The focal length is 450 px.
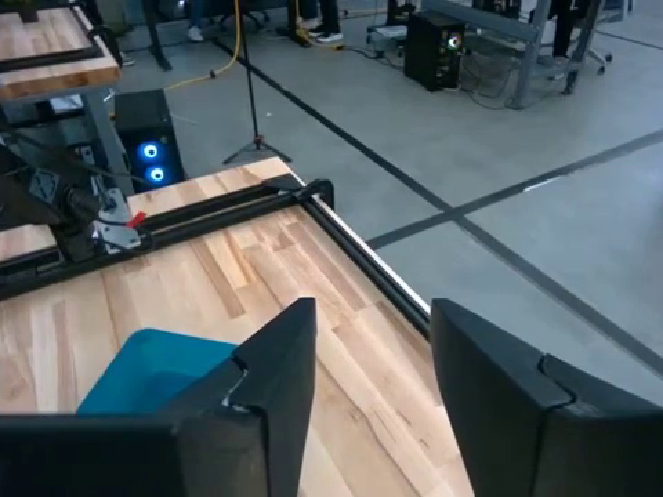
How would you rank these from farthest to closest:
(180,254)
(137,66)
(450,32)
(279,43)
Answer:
(279,43) > (137,66) > (450,32) > (180,254)

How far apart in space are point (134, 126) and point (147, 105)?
0.228 metres

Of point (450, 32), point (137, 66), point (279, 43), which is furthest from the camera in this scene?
point (279, 43)

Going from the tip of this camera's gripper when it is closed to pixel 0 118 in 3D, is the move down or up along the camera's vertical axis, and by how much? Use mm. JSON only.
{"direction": "up", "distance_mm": 418}

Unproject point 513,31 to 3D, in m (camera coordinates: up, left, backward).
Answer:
(1.528, -1.277, -3.109)

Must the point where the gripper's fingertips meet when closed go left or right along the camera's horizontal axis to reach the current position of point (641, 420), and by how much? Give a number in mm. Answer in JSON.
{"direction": "right", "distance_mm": 18}

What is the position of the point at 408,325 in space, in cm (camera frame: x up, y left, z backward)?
(-10.4, -10.4, -61.1)

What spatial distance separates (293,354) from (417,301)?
569mm

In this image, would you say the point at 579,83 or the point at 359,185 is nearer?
the point at 359,185

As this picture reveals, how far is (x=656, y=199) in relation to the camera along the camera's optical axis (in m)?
2.379

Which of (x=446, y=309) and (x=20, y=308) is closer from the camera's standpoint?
(x=446, y=309)

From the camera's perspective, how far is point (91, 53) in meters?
1.596

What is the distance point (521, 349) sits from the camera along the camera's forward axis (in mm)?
77

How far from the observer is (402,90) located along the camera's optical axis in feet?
11.965

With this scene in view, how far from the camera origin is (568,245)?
2.096 m

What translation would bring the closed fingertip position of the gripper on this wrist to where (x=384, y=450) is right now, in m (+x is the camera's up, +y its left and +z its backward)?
(-0.197, -0.044, -0.369)

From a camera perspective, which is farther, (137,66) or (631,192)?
(137,66)

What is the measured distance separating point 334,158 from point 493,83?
65.27 inches

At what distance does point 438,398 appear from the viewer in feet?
1.719

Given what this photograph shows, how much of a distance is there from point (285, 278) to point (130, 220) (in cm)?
29.8

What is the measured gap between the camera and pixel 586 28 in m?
3.386

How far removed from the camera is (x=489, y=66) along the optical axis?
3.579 meters

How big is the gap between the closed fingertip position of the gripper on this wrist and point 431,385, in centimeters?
46.5

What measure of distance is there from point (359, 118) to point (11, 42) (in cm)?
209.5

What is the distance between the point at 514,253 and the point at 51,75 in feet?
6.332

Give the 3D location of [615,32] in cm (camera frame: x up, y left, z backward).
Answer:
(226.7, -298.0, -460.5)

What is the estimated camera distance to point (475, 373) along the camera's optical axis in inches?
3.19
